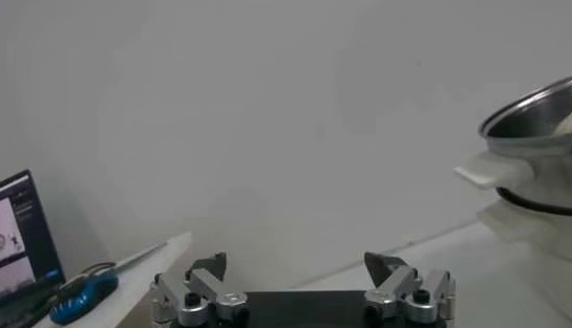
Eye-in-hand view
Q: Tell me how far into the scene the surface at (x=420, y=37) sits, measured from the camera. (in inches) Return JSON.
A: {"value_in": 24.7}
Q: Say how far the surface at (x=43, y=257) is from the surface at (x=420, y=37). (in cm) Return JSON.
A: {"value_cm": 82.3}
